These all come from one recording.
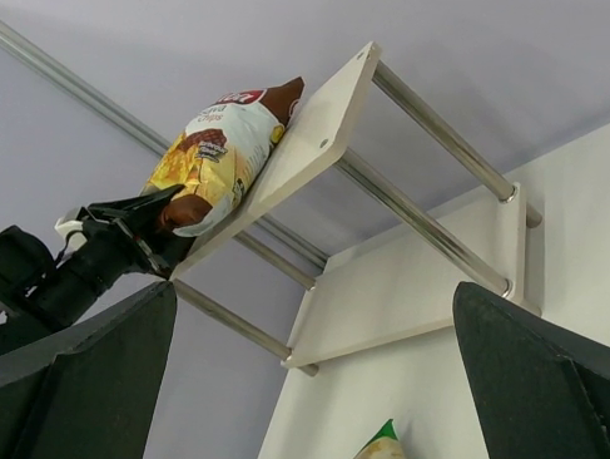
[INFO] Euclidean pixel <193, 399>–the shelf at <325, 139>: 645 millimeters
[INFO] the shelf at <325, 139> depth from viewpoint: 495 millimeters
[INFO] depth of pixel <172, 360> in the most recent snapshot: 935 millimeters
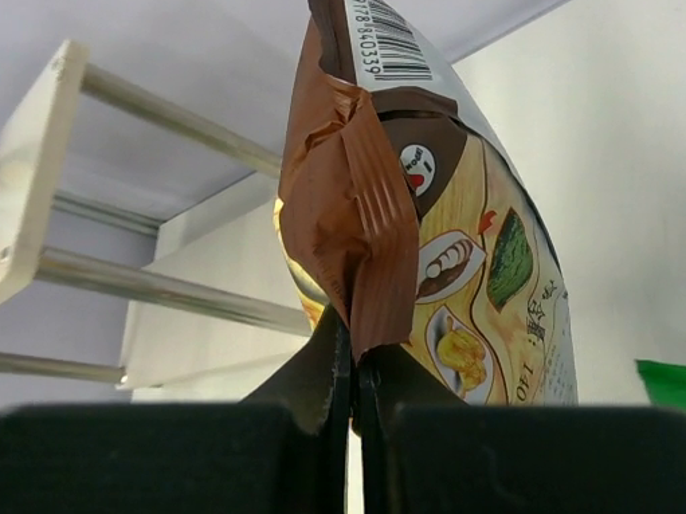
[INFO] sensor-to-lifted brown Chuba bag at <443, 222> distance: 135 millimeters
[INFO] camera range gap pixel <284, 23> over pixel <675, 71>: 148 millimeters
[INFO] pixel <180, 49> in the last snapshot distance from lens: 600 millimeters
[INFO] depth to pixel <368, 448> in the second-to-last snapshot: 599 millimeters
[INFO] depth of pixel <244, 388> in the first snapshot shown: 1000 millimeters
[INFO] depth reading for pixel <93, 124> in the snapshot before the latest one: 991 millimeters
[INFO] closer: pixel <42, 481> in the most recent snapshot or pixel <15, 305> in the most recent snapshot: pixel <42, 481> in the most recent snapshot
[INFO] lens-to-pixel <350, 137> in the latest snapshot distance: 124 millimeters
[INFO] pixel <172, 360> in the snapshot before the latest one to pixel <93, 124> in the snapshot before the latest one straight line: 493 millimeters
